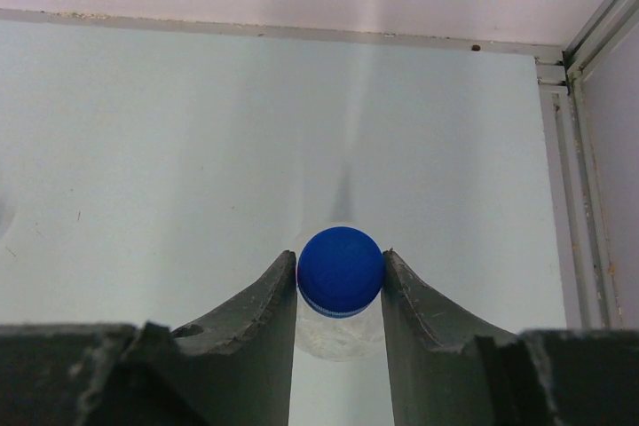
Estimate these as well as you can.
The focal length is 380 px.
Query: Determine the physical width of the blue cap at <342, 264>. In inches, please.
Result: 1.1 inches
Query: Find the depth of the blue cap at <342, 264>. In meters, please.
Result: 0.128 meters
